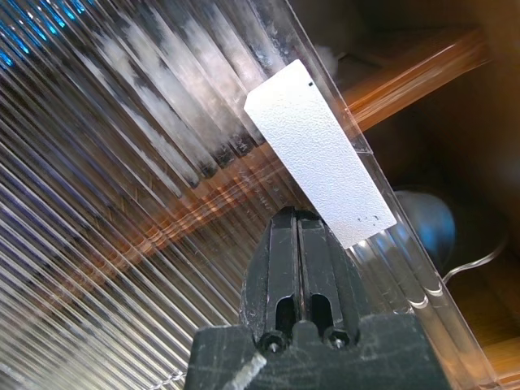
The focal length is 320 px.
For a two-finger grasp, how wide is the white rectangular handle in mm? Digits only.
19
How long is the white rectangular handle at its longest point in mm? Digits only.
60
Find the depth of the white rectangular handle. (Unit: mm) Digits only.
93
